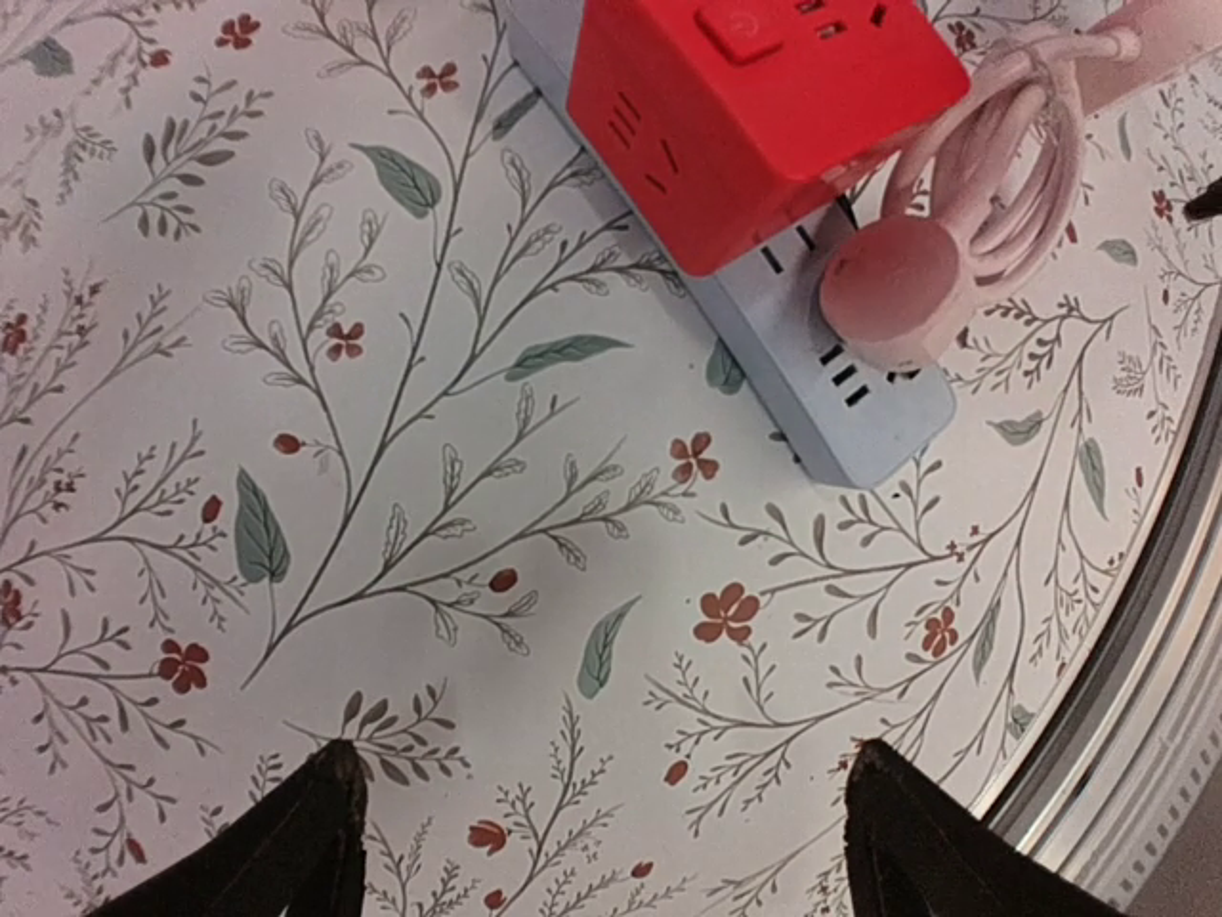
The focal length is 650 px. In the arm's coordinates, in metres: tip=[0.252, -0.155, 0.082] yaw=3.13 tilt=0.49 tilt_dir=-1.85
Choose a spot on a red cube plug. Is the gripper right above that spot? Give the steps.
Red cube plug: pixel (732, 113)
Spot straight below the gripper: (566, 650)
Offset right in the image ≈ 0.020 m
Offset up in the image ≈ 0.107 m
Image right, in the arm's axes = (cos(yaw), sin(yaw)) = (cos(3.13), sin(3.13)) = (-1.000, 0.012)
Image up, in the arm's axes = (-sin(yaw), cos(yaw)) = (-0.012, -1.000)
Move = offset right × image right + offset up × image up = 0.020 × (-1.000, 0.012) + 0.107 × (-0.012, -1.000) = (-0.021, -0.107) m
New position = tip + move = (0.252, -0.155) + (-0.021, -0.107) = (0.231, -0.262) m
Distance to move = √((-0.021)² + (-0.107)²) = 0.109 m
Lined up (within 0.02 m)? 0.109 ≥ 0.02, so no
